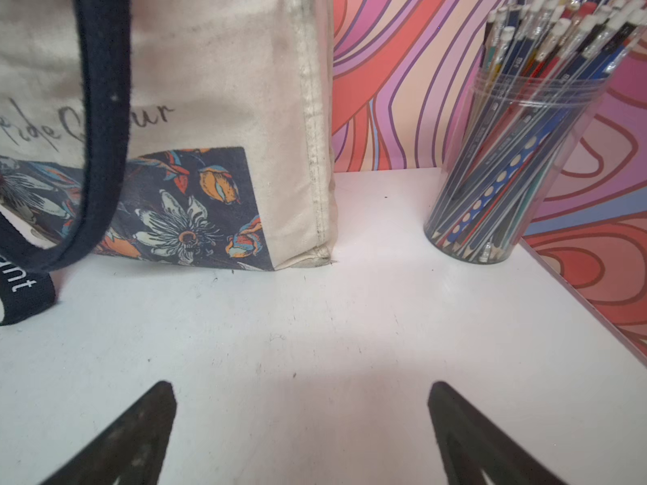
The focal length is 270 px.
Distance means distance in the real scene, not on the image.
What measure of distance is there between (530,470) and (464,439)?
0.019 meters

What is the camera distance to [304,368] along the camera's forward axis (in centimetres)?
19.2

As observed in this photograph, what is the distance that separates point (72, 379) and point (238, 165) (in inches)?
7.12

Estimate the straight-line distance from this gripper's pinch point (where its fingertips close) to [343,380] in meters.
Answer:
0.103

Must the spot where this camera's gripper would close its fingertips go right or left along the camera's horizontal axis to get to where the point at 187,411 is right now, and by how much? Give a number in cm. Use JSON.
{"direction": "left", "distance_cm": 7.9}

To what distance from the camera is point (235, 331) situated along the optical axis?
21.0 cm

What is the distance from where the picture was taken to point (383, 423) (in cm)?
17.1

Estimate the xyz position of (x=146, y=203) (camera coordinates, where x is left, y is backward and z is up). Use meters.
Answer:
(0.127, -0.183, 0.026)

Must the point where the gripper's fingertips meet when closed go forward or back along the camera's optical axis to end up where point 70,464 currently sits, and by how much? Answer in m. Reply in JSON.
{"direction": "back", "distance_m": 0.041}

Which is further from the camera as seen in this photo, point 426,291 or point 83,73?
point 426,291

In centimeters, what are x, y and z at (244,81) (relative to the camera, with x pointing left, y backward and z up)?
(4.0, -13.1, 7.4)

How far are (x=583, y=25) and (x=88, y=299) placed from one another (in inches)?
15.59

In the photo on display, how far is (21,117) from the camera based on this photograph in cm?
12.7

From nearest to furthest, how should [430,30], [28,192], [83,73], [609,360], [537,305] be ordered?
[83,73] < [28,192] < [609,360] < [537,305] < [430,30]

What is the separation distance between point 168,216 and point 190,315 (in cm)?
8.0

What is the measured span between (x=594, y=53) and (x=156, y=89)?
0.820ft

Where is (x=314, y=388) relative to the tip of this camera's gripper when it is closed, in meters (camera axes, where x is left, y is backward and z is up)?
(-0.001, -0.088, -0.041)

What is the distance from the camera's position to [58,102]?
121 mm

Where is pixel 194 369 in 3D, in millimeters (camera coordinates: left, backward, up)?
(92, -186, -84)

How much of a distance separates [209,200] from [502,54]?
22.5cm

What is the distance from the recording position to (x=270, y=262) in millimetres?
236

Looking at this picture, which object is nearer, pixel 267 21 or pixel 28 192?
pixel 267 21

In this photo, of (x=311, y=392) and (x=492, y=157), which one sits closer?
(x=311, y=392)

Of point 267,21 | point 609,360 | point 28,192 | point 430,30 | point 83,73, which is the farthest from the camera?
point 430,30

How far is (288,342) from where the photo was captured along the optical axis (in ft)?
0.674

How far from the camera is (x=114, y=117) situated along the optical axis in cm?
9.9

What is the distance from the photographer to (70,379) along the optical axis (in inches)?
6.83
